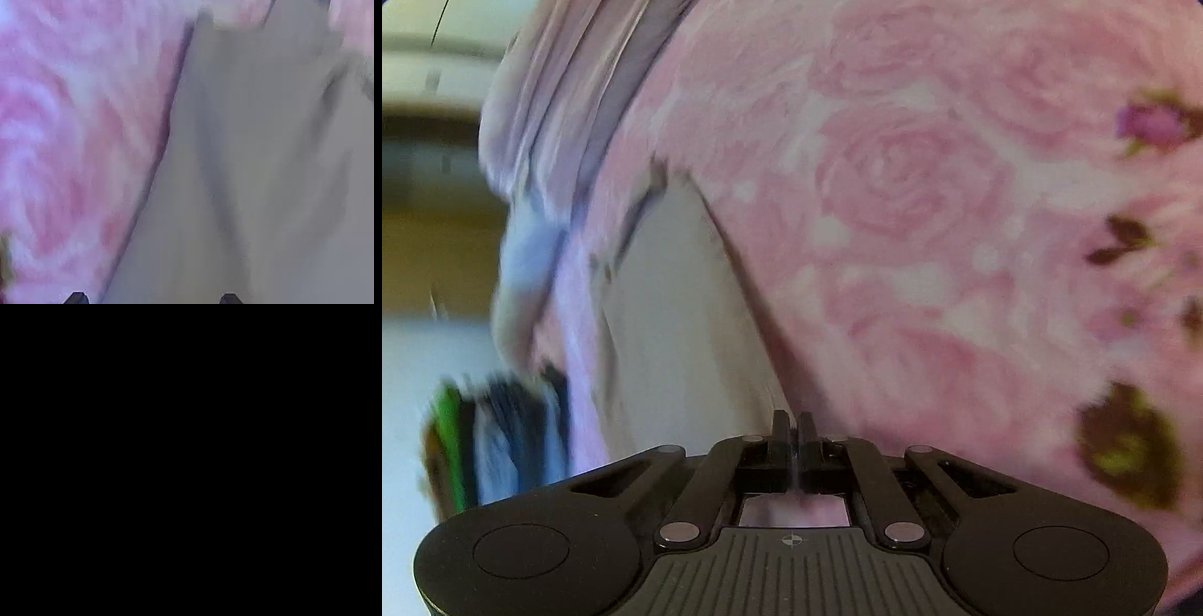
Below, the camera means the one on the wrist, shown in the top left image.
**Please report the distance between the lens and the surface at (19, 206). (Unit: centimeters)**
17.2

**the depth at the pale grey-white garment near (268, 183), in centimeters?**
26.5

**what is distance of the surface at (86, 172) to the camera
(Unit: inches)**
7.8

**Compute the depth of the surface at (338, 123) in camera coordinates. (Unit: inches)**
13.3

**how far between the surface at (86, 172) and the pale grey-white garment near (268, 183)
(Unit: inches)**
4.9

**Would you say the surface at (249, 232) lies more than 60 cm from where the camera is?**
No

